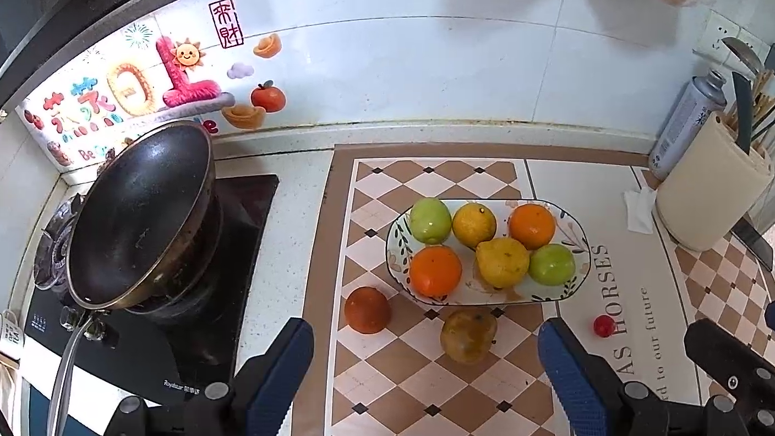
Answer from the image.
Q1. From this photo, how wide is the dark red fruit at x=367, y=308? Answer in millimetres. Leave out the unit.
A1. 56

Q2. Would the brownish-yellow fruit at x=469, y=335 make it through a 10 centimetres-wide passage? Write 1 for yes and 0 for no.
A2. 1

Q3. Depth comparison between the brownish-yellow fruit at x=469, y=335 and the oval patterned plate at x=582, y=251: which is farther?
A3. oval patterned plate

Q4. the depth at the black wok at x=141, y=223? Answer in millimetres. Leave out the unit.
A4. 411

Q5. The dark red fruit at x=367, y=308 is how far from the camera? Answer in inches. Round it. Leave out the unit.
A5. 14

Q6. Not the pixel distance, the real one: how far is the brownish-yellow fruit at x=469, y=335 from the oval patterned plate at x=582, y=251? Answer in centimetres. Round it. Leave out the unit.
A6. 21

